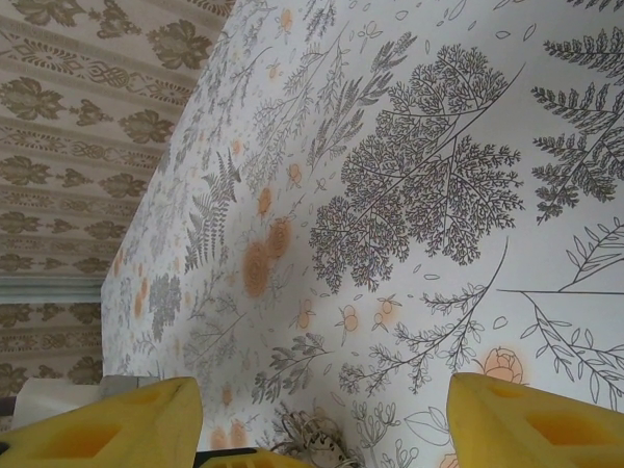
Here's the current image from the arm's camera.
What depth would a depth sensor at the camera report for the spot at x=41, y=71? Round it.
47 cm
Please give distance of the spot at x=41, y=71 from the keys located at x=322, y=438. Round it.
50 cm
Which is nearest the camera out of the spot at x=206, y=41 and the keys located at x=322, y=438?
The keys located at x=322, y=438
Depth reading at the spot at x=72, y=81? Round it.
49 cm
